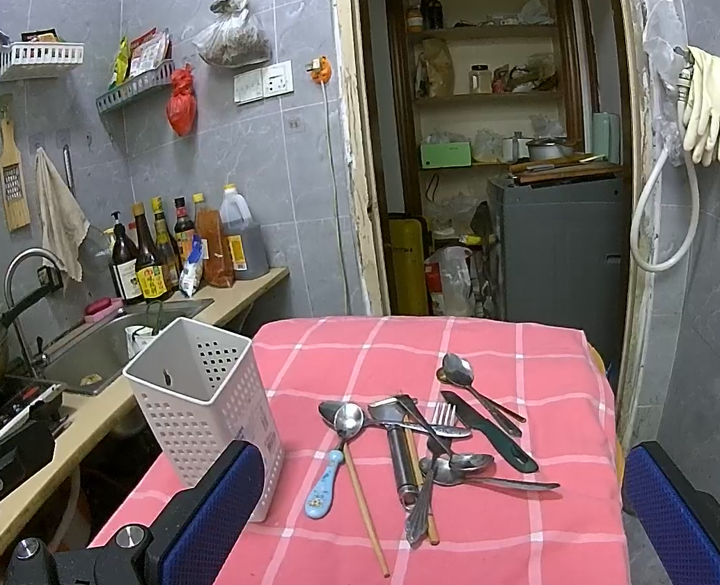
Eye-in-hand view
Which sits in front relative to the camera, the spot at pixel 215,500 or the spot at pixel 470,166?
Answer:
the spot at pixel 215,500
What's the z-distance of the spot at pixel 611,519 from the camera? (Unit: millimeters)
Answer:
271 mm
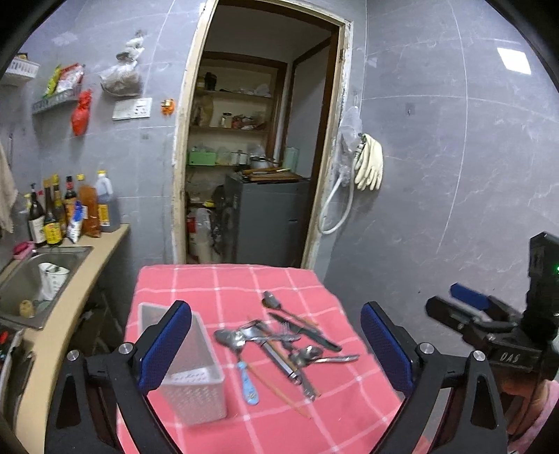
Which sits in front relative to the camera, the spot at pixel 211,192 or the spot at pixel 96,209?
Answer:
the spot at pixel 96,209
What's the z-distance of the spot at pixel 232,262 from the camera? (Unit: millimeters)
Answer:
1583 mm
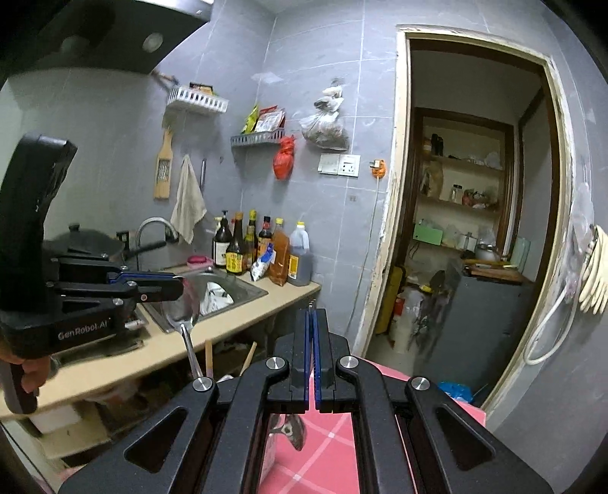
Which sits in front relative to the camera, the spot at pixel 318,379 or the spot at pixel 165,79?
Answer:
the spot at pixel 318,379
What's the z-distance of the spot at pixel 407,329 from the camera? (Unit: millimeters)
Answer:
1638 mm
